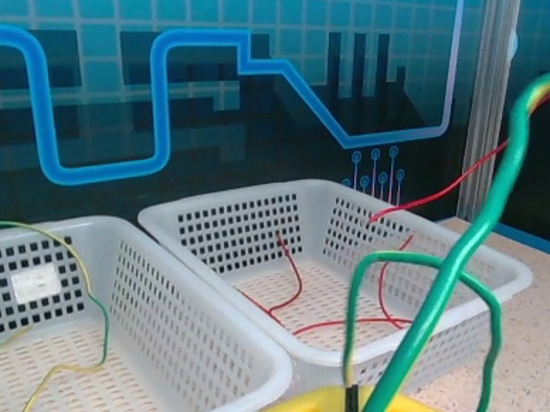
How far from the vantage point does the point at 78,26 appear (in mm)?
546

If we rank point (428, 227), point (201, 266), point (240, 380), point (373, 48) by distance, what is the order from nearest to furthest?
point (240, 380), point (201, 266), point (428, 227), point (373, 48)

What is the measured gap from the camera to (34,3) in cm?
52.1

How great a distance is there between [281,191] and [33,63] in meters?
0.31

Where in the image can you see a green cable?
[485, 218]

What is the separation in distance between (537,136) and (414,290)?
0.41 m

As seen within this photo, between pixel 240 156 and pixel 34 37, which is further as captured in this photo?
pixel 240 156

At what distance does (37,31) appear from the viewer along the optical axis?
1.734 ft

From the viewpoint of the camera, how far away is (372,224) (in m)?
0.66

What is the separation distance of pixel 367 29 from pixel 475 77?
25.0 centimetres

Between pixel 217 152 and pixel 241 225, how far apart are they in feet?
0.31

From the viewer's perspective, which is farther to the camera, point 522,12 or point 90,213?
point 522,12

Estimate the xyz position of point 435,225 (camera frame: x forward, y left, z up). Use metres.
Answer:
(0.584, -0.175, -0.021)

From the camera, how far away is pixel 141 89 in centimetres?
59.4

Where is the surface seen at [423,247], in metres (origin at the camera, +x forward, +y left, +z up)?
(0.589, -0.162, -0.045)

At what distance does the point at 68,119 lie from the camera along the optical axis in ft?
1.85

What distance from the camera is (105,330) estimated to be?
1.830 feet

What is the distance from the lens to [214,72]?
633 mm
